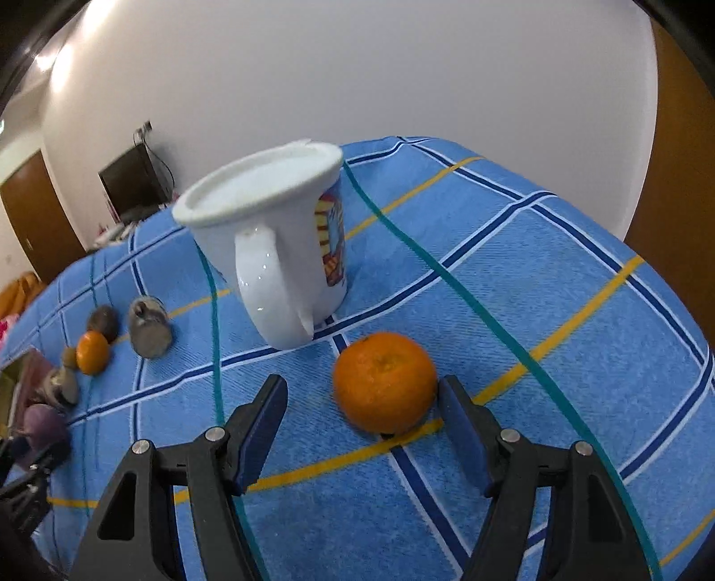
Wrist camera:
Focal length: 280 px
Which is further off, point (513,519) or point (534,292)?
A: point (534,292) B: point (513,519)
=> A
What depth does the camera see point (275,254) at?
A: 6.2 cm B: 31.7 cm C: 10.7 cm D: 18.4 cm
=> C
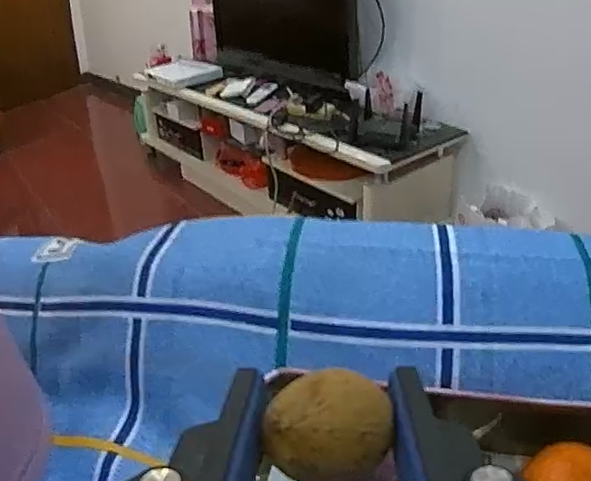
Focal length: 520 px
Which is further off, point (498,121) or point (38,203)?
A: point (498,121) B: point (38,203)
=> B
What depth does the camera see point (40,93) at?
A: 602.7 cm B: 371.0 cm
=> B
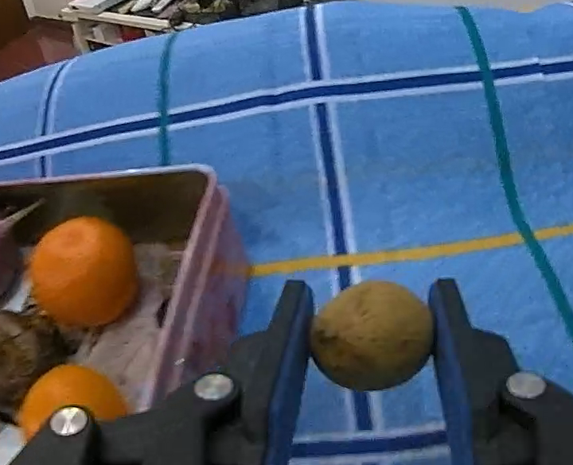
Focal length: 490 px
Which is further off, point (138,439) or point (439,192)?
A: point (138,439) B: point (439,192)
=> B
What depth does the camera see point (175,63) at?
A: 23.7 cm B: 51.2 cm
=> A
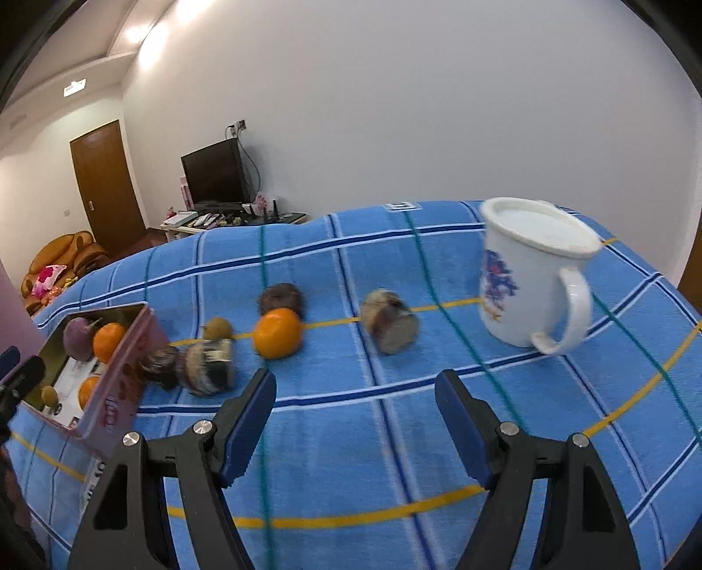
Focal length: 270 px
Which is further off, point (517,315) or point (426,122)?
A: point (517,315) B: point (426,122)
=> B
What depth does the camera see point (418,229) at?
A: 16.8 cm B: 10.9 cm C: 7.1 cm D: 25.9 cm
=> D
